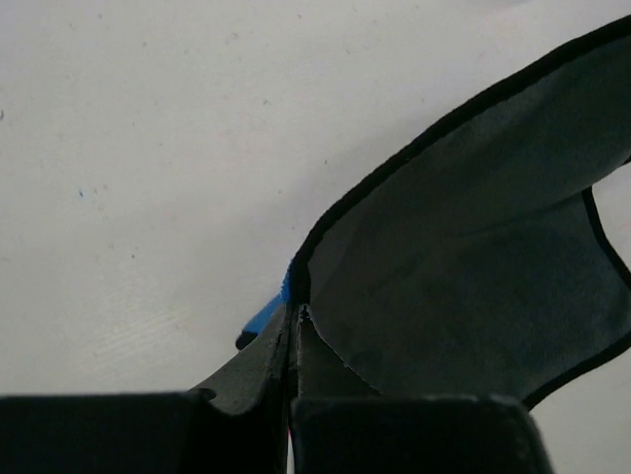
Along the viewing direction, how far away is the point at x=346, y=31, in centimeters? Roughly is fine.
Roughly 35 centimeters

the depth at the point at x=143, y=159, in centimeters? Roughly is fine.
Roughly 31 centimeters

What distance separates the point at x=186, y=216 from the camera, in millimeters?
Roughly 301 millimeters

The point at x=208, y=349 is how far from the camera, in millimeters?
Roughly 281 millimeters

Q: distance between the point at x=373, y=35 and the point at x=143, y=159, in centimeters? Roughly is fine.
Roughly 22 centimeters

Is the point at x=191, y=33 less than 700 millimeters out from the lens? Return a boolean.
True

